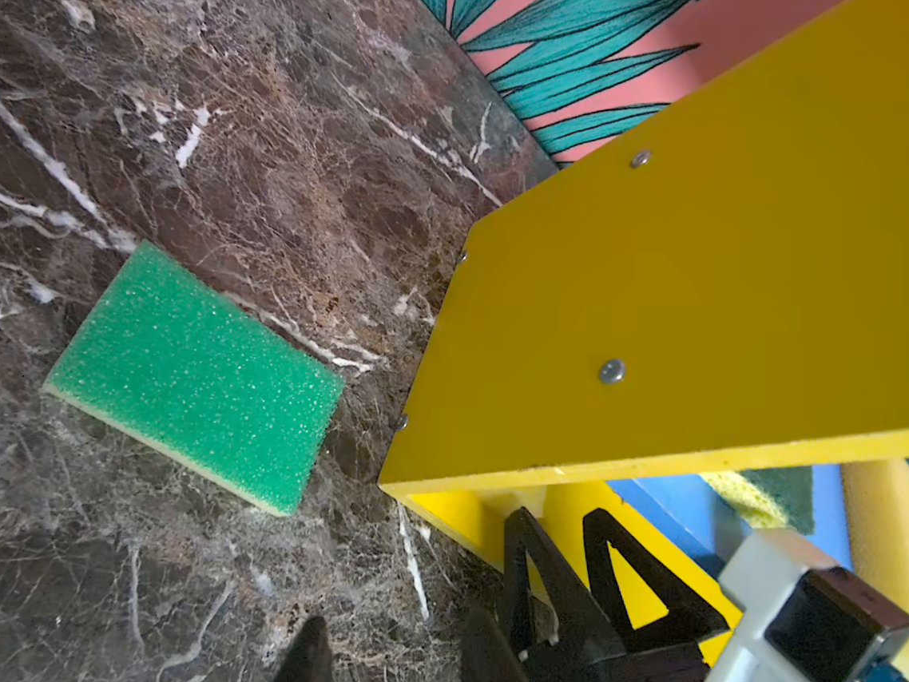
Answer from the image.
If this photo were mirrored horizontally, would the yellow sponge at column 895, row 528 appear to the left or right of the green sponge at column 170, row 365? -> left
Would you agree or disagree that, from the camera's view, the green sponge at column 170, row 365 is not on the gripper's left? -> disagree
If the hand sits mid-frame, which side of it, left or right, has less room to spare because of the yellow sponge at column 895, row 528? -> right
